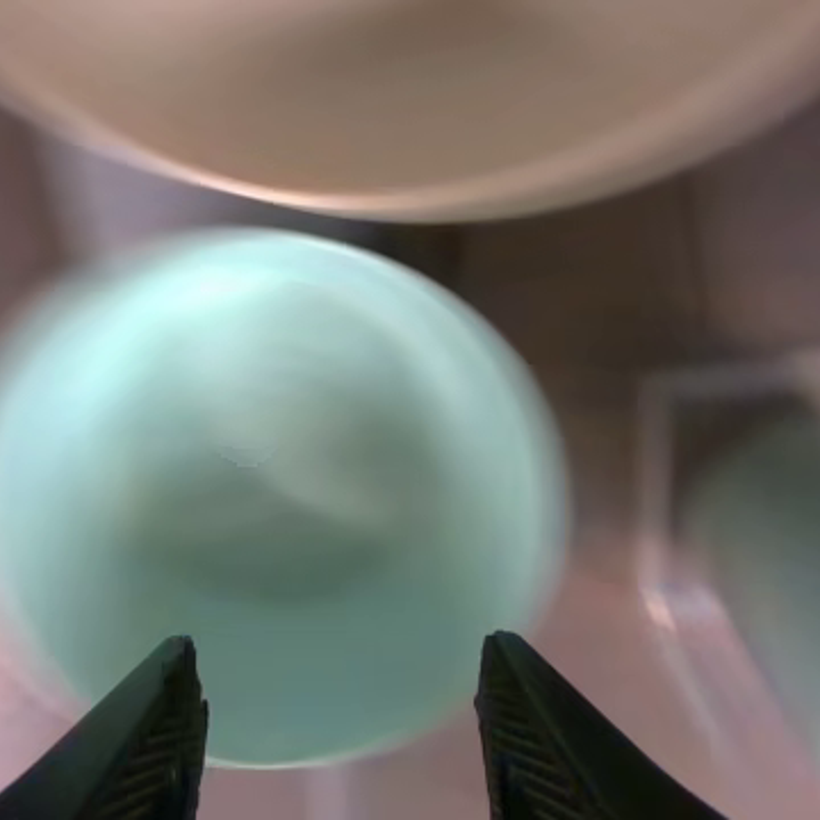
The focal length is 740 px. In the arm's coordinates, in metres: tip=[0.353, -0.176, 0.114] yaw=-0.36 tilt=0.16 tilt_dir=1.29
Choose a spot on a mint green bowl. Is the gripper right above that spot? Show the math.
Mint green bowl: at (258, 468)
Spot straight below the gripper: (351, 405)
Gap right in the image: about -0.028 m
Gap up in the image: about -0.020 m
Image right, in the arm's axes = (cos(yaw), sin(yaw)) = (cos(-0.36), sin(-0.36)) = (0.936, -0.352)
Image up, in the arm's axes = (-sin(yaw), cos(yaw)) = (0.352, 0.936)
Move = gap right * image right + gap up * image up = -0.028 * (0.936, -0.352) + (-0.020) * (0.352, 0.936) = (-0.033, -0.009) m
Target = tip + move = (0.353, -0.176) + (-0.033, -0.009) = (0.320, -0.185) m
Length of the move = sqrt((-0.033)^2 + (-0.009)^2) = 0.034 m
Lined up (within 0.02 m)? 0.034 >= 0.02, so no
